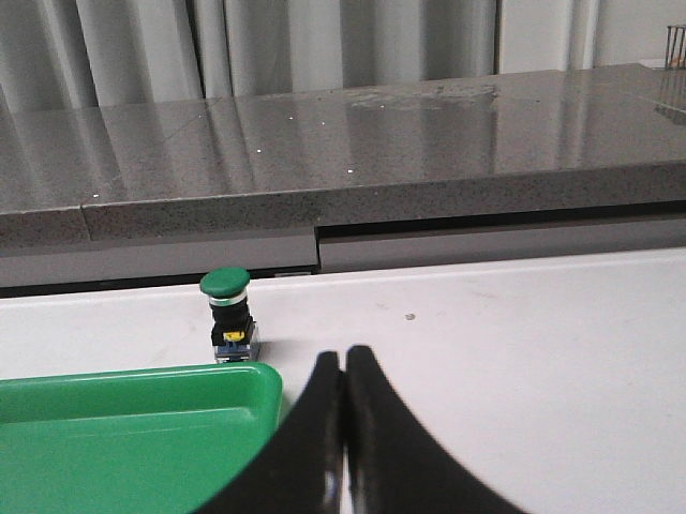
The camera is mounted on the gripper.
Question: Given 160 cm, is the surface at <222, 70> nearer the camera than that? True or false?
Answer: true

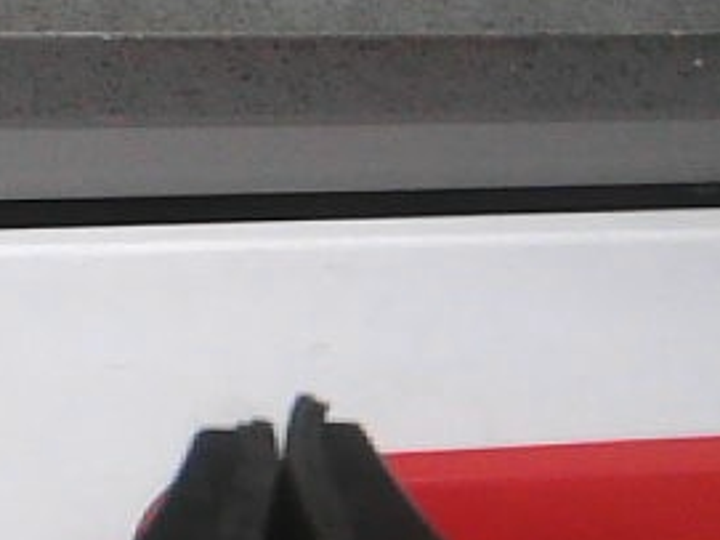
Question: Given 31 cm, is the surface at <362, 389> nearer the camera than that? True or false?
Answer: false

